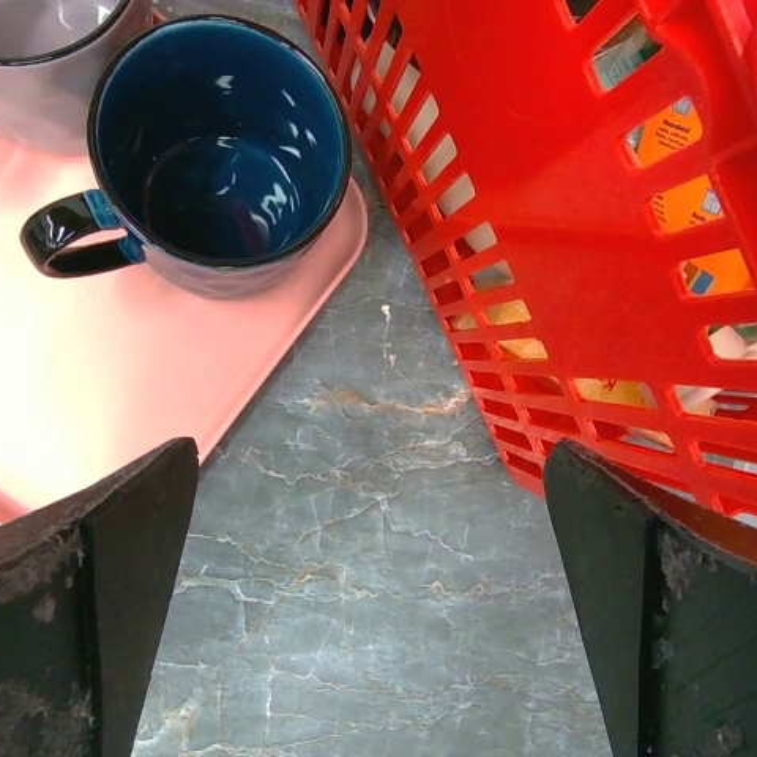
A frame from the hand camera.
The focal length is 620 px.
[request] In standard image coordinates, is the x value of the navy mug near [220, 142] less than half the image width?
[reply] Yes
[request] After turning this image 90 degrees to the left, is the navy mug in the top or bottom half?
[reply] Bottom
